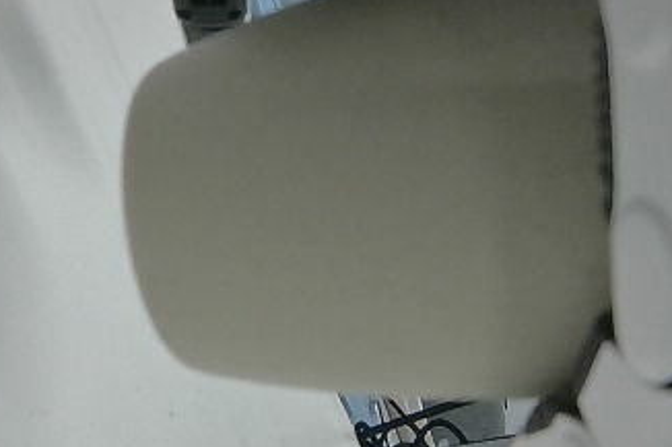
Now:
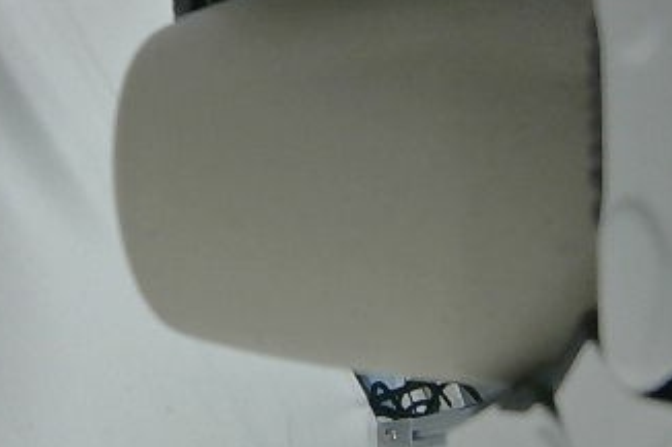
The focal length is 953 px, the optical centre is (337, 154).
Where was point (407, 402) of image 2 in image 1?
[390, 442]
